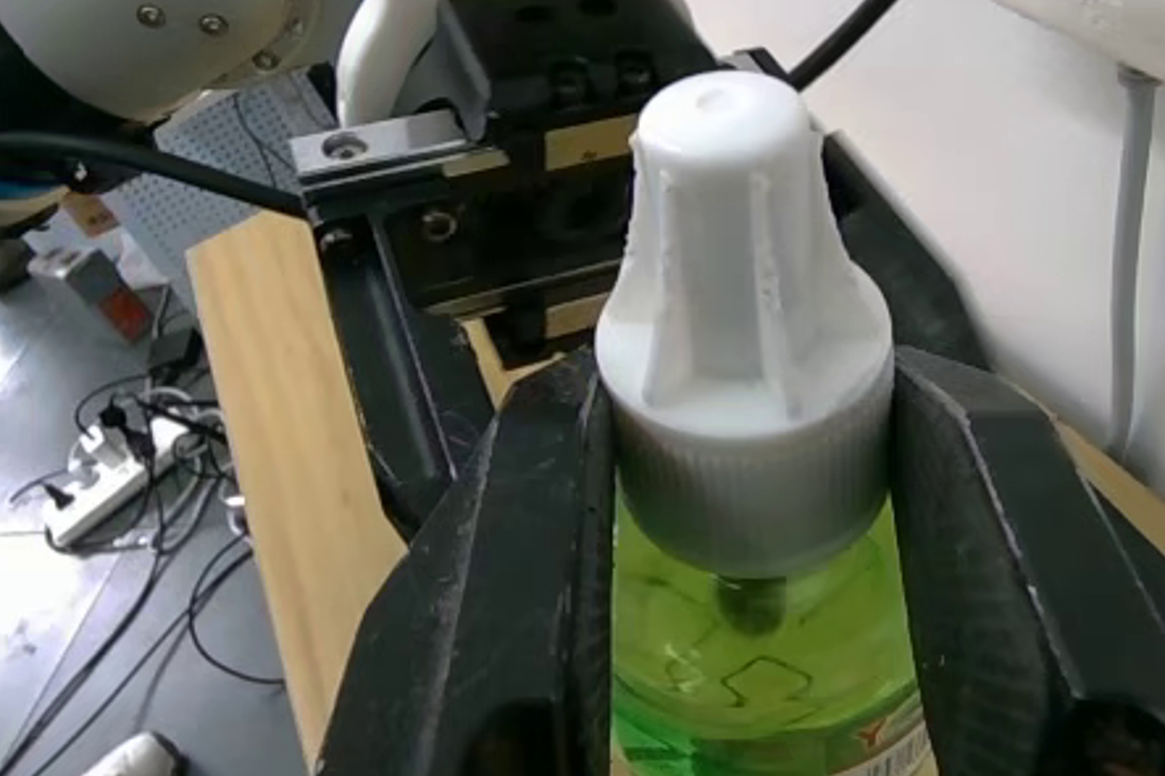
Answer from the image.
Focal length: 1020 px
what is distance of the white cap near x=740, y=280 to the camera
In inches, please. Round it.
That's 3 in.
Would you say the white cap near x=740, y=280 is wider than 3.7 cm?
No
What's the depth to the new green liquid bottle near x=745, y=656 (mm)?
Depth: 101 mm.
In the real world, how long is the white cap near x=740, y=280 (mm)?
around 46 mm
